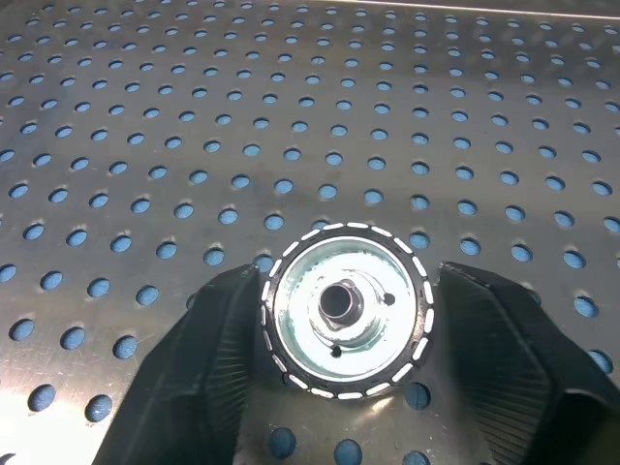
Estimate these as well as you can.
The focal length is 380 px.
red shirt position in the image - No red shirt in view.
roller position in the image - x=344, y=308
